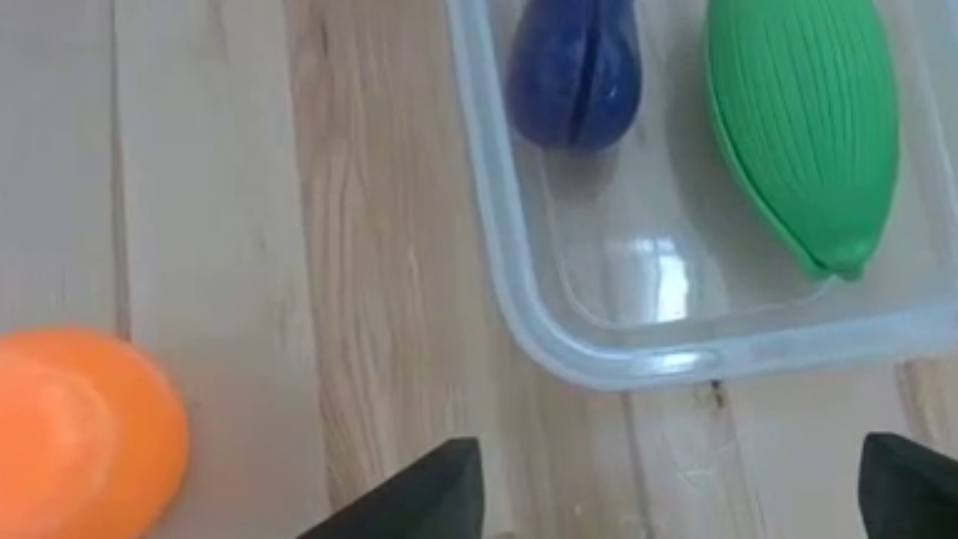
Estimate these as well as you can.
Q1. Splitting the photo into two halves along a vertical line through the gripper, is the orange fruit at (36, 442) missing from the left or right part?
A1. right

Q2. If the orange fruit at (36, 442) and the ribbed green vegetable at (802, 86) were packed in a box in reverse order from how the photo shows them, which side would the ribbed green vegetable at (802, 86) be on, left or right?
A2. left

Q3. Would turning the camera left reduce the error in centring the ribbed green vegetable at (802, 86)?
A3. no

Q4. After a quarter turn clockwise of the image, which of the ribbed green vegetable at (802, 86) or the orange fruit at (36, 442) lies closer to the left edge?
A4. the orange fruit

